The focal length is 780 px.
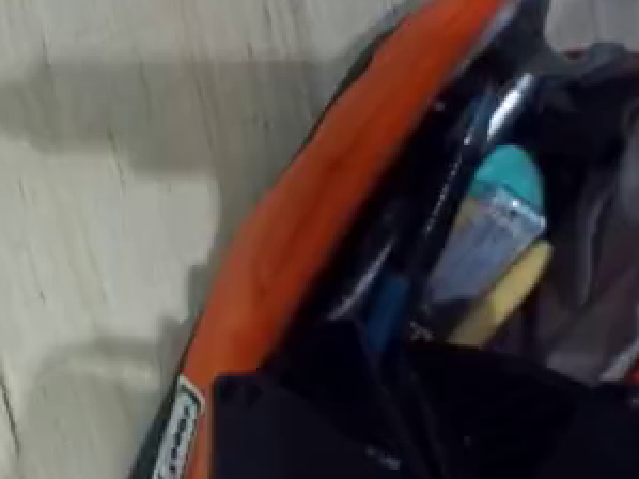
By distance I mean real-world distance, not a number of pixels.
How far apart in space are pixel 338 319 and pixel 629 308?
8.4 cm

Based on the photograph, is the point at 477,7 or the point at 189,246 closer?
the point at 477,7

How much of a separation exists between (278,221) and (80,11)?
0.427ft

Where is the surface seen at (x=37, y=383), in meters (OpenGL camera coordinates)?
(-0.103, -0.052, -0.270)

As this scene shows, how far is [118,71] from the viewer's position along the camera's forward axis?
0.890ft

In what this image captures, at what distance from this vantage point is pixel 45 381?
0.271m

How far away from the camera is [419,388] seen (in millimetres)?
174

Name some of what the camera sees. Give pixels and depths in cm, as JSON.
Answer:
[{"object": "pens", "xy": [460, 184], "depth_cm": 19.9}]

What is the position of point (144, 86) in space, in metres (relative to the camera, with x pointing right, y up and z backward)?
(-0.062, 0.054, -0.272)

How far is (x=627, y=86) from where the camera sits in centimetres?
23.8

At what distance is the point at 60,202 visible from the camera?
0.885ft

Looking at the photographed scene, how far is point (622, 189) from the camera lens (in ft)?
0.732

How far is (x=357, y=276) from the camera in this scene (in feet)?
0.627

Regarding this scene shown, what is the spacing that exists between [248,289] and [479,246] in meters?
0.082

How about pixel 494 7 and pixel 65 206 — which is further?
pixel 65 206

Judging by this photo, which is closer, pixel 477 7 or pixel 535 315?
pixel 477 7

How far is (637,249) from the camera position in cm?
21.1

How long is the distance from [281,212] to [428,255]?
0.037 m
